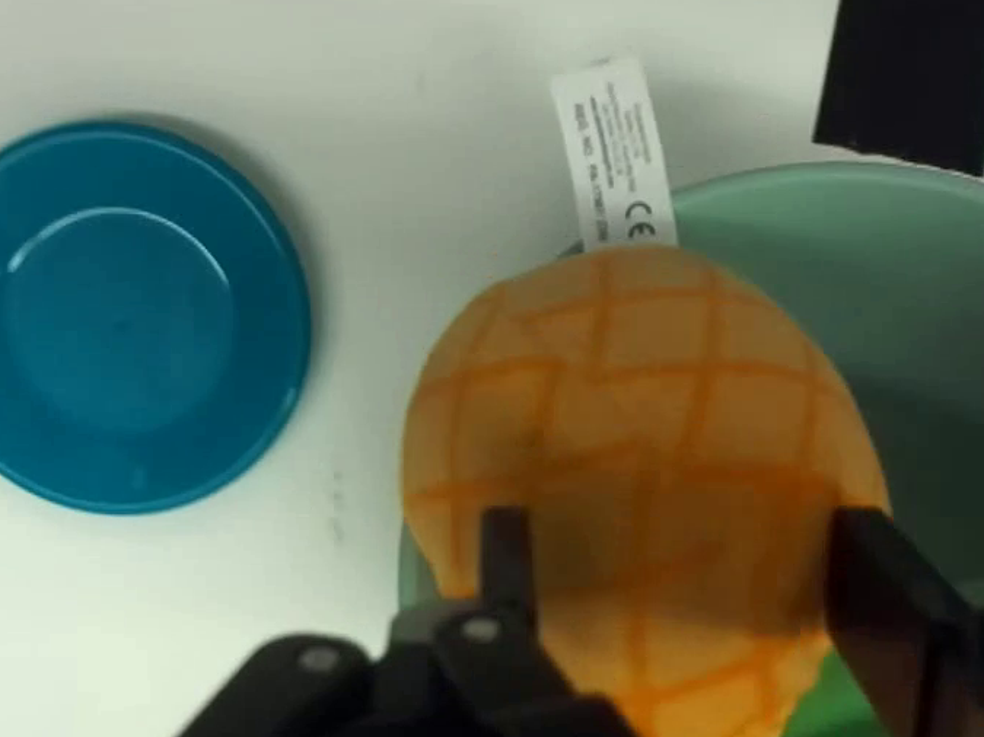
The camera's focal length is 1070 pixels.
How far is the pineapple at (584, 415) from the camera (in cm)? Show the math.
Physical size ≈ 7.6 cm
Edges: (456, 317), (822, 596)
Size in pixels = √((822 − 456)² + (596 − 317)²) = 460 px
Depth = focal length × physical size ÷ size in pixels = 1070 × 7.6 ÷ 460 = 17.7 cm
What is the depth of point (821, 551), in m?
0.17
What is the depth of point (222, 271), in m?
0.27
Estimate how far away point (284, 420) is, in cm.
26.9
